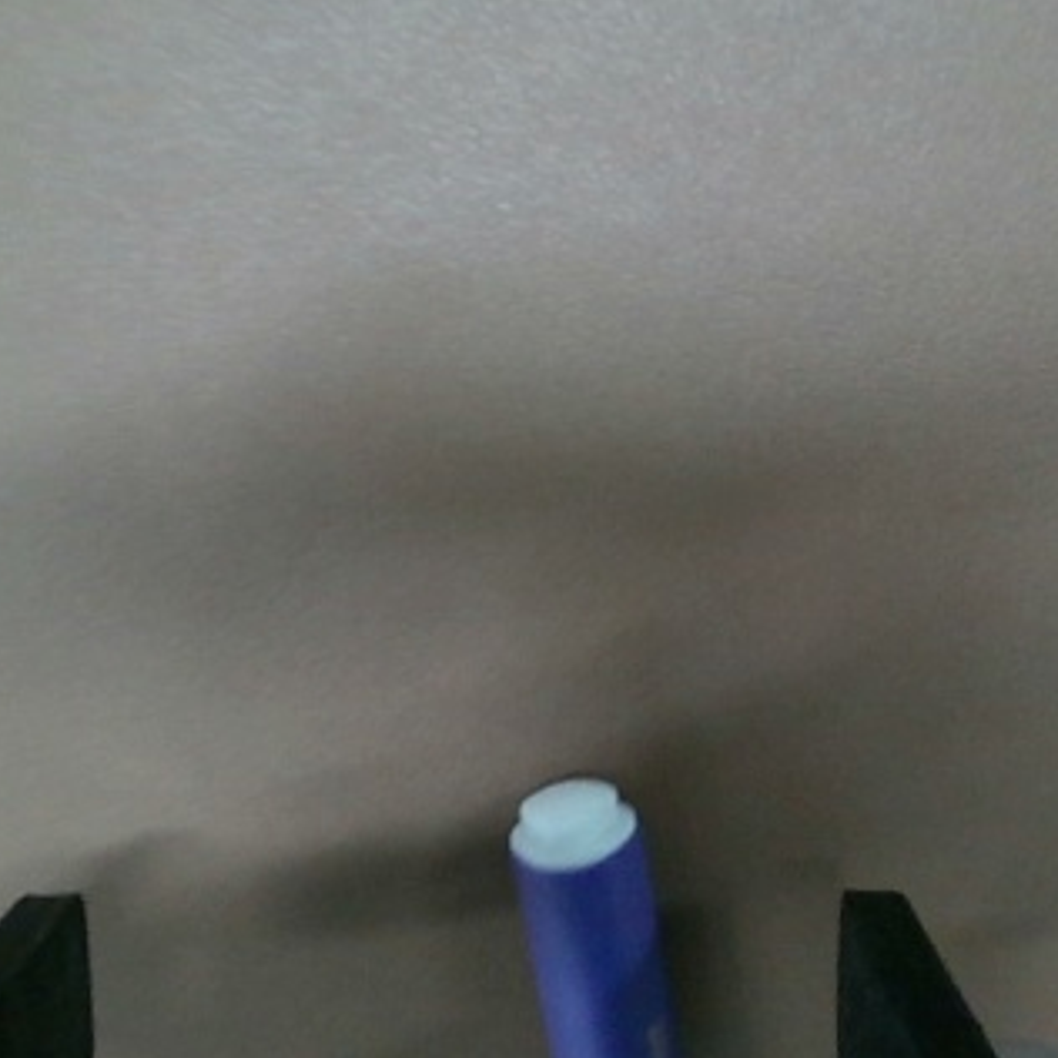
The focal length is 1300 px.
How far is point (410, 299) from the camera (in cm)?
15.2
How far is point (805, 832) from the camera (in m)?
0.159
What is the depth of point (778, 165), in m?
0.149
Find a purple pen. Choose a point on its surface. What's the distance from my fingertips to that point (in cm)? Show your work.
Where the fingertips would meet: at (464, 927), depth ~ 16.4 cm
Purple pen: at (604, 1029), depth ~ 14.9 cm
Ahead = object depth - fingertip depth = 14.9 - 16.4 = -1.5 cm
Right of the fingertips ~ 1.7 cm
Down from the fingertips ~ 0.6 cm
Total distance = sqrt(ahead**2 + right**2 + down**2) = sqrt((-1.5)**2 + 1.7**2 + 0.6**2) = 2.3 cm
